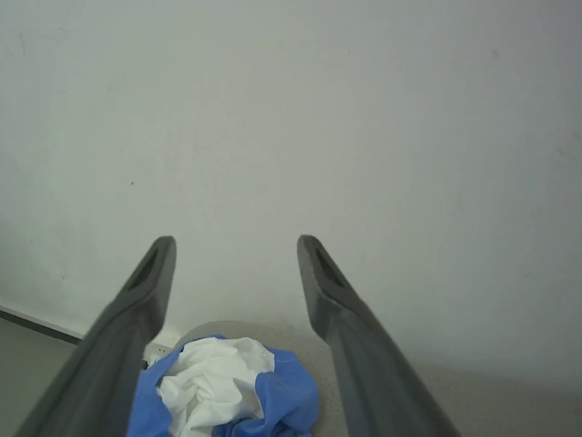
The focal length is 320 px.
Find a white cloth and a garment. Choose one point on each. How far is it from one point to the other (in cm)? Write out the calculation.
White cloth: pixel (205, 388), depth ≈ 35.1 cm
Garment: pixel (233, 386), depth ≈ 33.6 cm
Difference in the image plane ≈ 3.4 cm
Depth difference = 35.1 − 33.6 = 1.5 cm
Total distance = √(difference in the image plane² + depth difference²) = √(3.4² + 1.5²) = 3.7 cm
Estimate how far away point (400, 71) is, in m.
0.45
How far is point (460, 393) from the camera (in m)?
0.41
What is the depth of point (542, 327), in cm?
49.6
